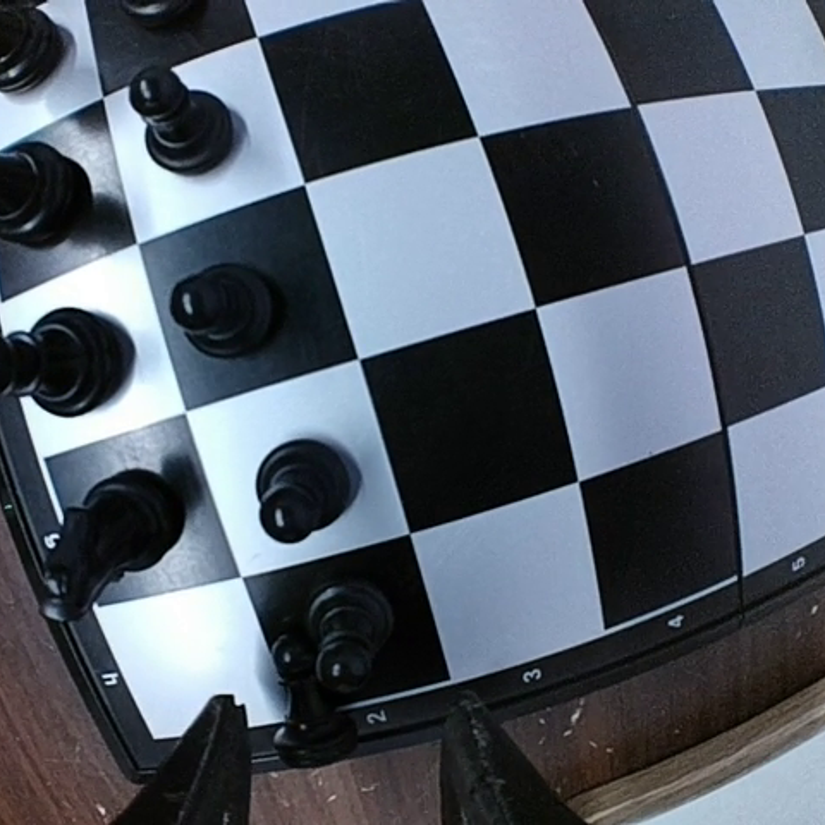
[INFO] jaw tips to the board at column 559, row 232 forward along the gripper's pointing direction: 3.5 cm
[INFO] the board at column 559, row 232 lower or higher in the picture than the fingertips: higher
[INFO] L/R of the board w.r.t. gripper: right
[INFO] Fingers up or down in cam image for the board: up
